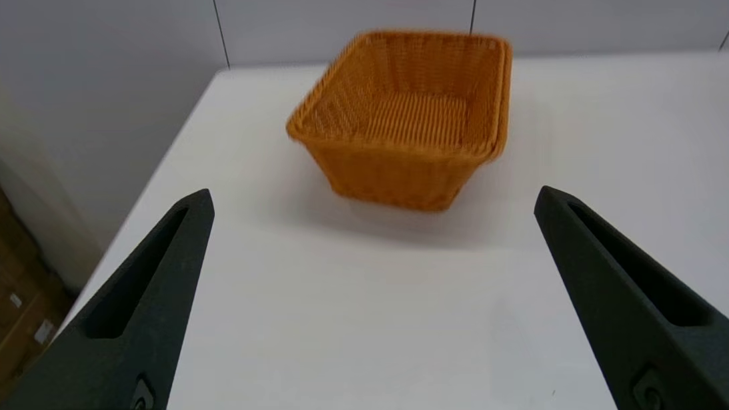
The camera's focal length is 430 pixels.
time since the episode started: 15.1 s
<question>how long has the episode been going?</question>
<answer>15.1 seconds</answer>
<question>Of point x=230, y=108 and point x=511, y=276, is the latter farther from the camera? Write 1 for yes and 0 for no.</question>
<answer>0</answer>
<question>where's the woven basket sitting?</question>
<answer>the woven basket is on the white table.</answer>
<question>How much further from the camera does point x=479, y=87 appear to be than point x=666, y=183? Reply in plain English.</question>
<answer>Roughly 3.8in farther from the camera.</answer>
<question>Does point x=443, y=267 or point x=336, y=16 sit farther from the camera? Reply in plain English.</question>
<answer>Looks like point x=336, y=16.</answer>
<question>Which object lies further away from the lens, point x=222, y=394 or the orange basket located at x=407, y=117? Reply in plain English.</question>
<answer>The orange basket located at x=407, y=117 sits farther back.</answer>
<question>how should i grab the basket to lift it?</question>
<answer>pinch it gently by the rim</answer>
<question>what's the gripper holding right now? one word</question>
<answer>nothing</answer>
